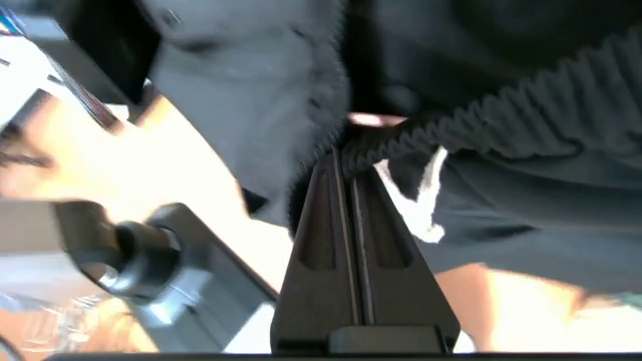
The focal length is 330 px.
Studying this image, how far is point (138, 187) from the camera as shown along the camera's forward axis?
5.380ft

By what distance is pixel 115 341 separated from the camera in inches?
54.35

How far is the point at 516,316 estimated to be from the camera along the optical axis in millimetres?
1033

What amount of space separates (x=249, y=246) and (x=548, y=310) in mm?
1098

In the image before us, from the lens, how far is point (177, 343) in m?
0.395

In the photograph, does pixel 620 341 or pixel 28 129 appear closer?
pixel 620 341

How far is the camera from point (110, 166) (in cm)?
173.0

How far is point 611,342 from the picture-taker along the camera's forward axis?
932 mm

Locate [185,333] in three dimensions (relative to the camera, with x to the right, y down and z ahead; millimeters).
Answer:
(-163, 189, 399)

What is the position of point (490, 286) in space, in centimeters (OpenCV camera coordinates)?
(58.3, 35.5, 107.8)

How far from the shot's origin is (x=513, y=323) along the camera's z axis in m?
1.030

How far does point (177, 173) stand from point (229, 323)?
1352mm

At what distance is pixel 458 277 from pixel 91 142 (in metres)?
1.975

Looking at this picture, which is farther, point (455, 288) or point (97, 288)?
point (455, 288)

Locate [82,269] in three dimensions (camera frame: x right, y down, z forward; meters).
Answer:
(-0.223, 0.084, 0.306)

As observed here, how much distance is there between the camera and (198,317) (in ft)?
1.325

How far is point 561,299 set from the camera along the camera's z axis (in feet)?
3.319

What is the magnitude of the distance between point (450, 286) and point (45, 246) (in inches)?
44.31

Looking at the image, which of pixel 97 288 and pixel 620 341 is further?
pixel 620 341

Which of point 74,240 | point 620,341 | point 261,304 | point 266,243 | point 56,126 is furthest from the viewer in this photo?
point 56,126

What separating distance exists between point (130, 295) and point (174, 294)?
49 mm

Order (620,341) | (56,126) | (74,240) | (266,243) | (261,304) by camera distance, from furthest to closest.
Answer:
(56,126)
(266,243)
(620,341)
(261,304)
(74,240)

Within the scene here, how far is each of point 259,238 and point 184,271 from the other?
0.975 m
